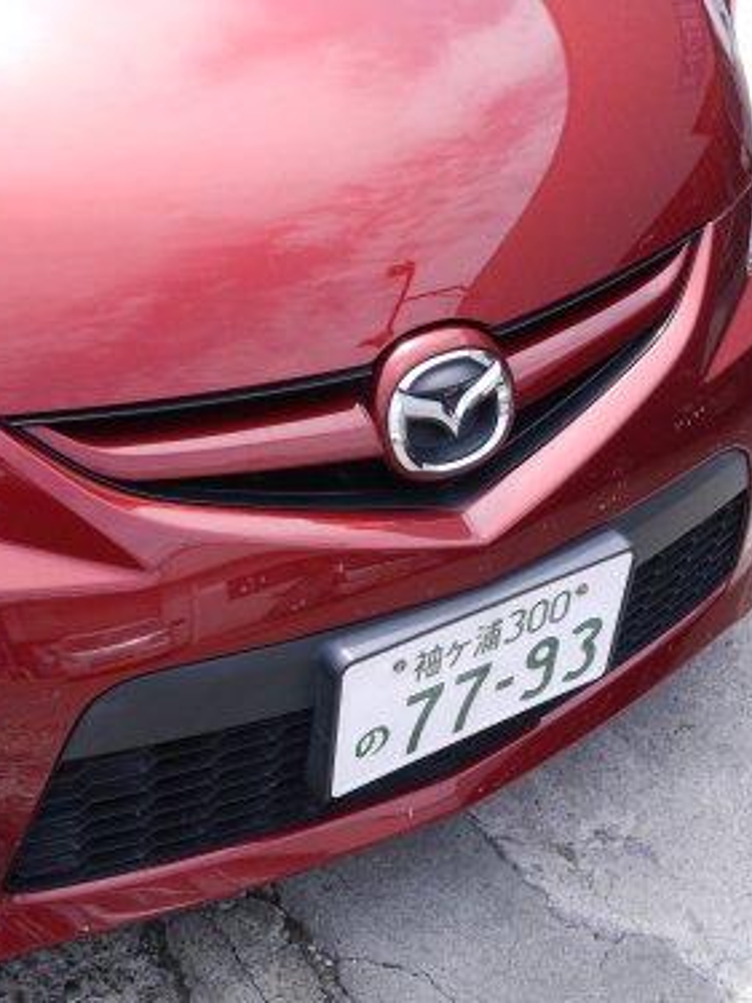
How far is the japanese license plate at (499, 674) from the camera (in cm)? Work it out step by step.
Opposite edges: (330, 796), (631, 552)
Real size ≈ 36.1 cm
Size in the image = √((631 − 330)² + (796 − 552)²) = 387 px
Focal length ≈ 1540 px
Distance from the camera = focal length × real size / size in the image = 1540 × 36.1 / 387 = 143.7 cm
